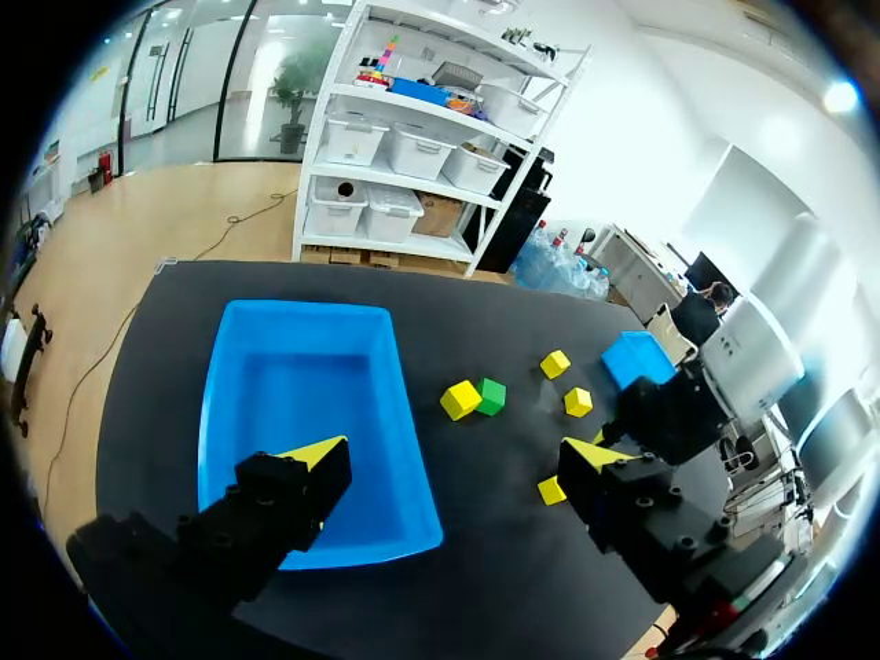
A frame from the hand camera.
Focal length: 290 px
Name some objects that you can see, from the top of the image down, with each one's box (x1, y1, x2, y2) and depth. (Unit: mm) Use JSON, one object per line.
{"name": "white plastic storage box", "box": [478, 84, 549, 139], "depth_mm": 1105}
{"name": "white plastic storage box", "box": [326, 111, 390, 166], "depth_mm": 1046}
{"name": "white plastic storage box", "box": [389, 122, 456, 180], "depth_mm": 1179}
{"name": "white plastic storage box", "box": [443, 146, 510, 195], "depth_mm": 1341}
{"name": "white plastic storage box", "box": [307, 177, 367, 236], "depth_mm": 1273}
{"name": "white plastic storage box", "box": [364, 184, 425, 242], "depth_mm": 1392}
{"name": "cardboard box", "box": [412, 191, 462, 238], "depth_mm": 1641}
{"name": "plastic water bottle", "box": [516, 220, 551, 289], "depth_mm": 1918}
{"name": "plastic water bottle", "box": [536, 228, 571, 293], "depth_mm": 1810}
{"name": "cardboard box", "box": [300, 246, 330, 264], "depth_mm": 1417}
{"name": "large blue plastic tray", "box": [198, 300, 443, 569], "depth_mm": 265}
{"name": "blue shallow box", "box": [602, 331, 676, 390], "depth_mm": 472}
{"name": "yellow cube", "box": [540, 349, 571, 380], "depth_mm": 422}
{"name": "green cube", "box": [476, 378, 506, 417], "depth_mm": 333}
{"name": "yellow cube", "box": [440, 380, 483, 421], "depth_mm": 310}
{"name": "yellow cube", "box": [564, 388, 593, 418], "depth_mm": 386}
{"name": "yellow cube", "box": [538, 476, 566, 506], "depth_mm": 282}

